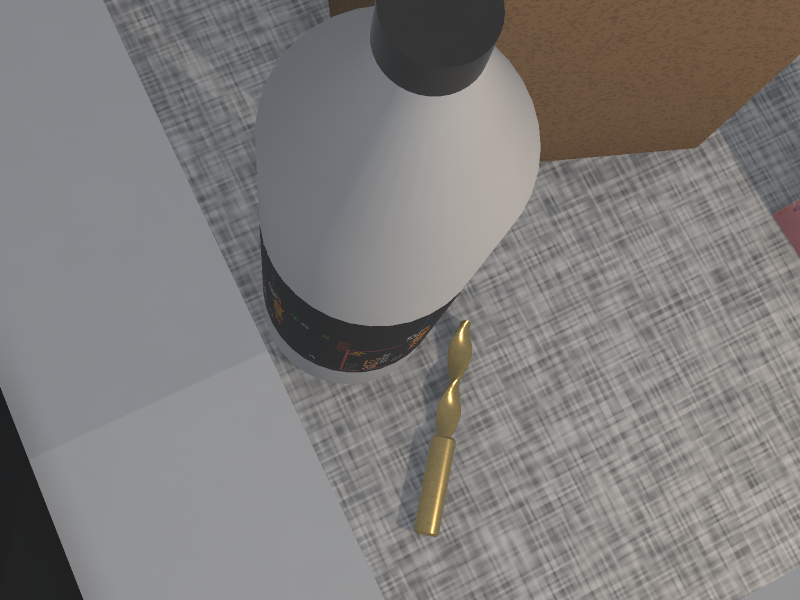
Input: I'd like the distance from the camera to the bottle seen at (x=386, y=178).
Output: 26.8 cm.
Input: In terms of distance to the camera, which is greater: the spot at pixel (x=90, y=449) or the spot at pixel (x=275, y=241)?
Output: The spot at pixel (x=90, y=449).
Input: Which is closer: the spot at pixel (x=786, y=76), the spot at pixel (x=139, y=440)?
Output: The spot at pixel (x=786, y=76).
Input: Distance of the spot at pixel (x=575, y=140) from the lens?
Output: 53.5 cm.
